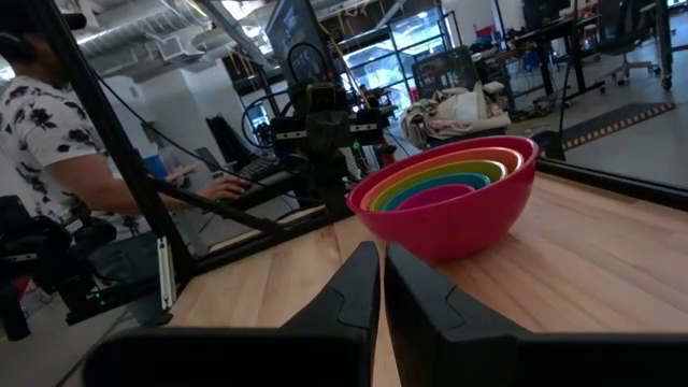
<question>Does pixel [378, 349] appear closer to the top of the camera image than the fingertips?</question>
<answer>no</answer>
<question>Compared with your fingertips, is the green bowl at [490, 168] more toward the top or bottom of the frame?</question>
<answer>top</answer>
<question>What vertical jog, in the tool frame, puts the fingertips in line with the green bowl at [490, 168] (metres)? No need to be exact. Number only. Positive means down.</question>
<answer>0.08</answer>
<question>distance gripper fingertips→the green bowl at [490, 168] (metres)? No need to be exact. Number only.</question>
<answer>0.43</answer>
